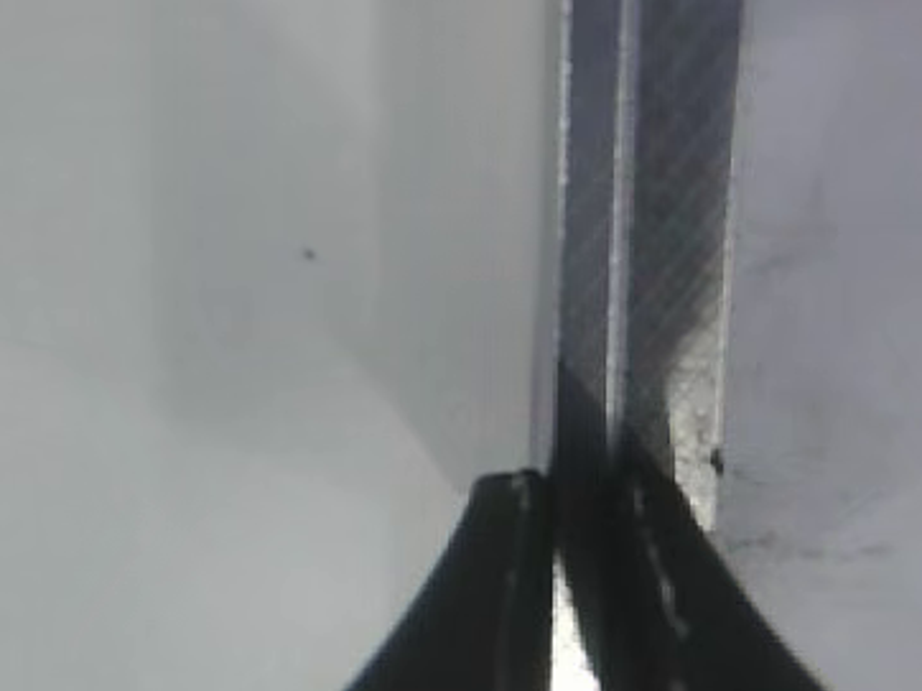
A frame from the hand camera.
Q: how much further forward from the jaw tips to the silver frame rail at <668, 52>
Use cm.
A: roughly 0.9 centimetres
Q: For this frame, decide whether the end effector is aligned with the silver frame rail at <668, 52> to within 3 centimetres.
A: no
